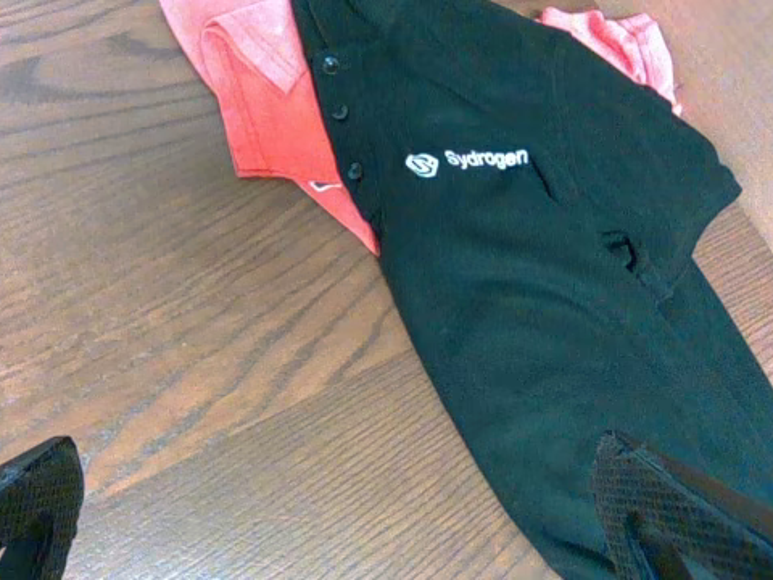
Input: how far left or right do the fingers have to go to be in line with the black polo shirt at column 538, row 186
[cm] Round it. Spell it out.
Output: right: fourteen centimetres
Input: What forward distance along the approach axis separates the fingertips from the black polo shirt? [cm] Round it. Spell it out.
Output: twenty-eight centimetres
